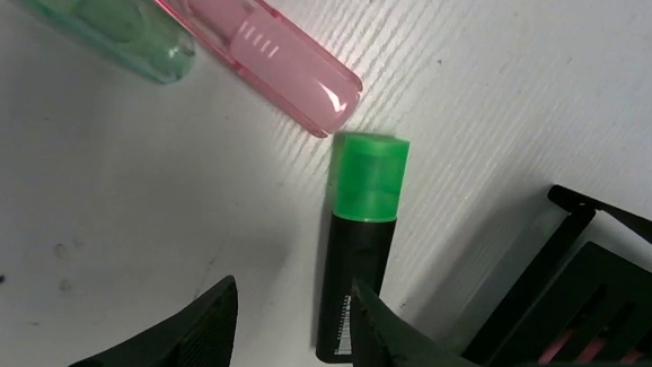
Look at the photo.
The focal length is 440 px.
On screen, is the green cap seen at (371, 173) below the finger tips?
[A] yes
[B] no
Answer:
B
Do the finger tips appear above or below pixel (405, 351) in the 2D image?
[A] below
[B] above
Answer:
B
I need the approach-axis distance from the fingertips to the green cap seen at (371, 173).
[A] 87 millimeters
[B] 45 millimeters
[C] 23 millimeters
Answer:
B
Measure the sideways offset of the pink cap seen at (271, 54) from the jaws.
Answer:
left by 8 millimeters
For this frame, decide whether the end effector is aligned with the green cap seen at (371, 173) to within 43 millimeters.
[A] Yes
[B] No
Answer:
A
